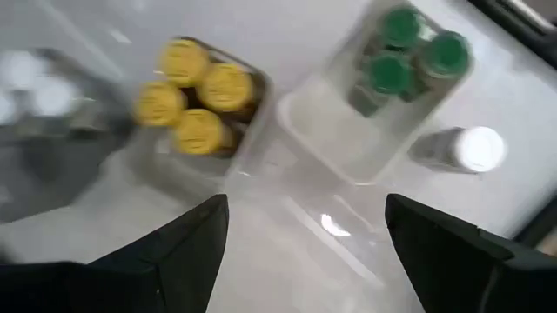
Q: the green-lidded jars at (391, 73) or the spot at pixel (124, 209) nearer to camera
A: the green-lidded jars at (391, 73)
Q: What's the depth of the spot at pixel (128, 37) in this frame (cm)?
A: 42.2 centimeters
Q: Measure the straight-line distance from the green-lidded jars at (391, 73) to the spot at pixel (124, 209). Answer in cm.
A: 39.6 centimeters
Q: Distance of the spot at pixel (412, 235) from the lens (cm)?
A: 8.8 centimeters
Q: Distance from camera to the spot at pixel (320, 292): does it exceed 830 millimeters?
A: no
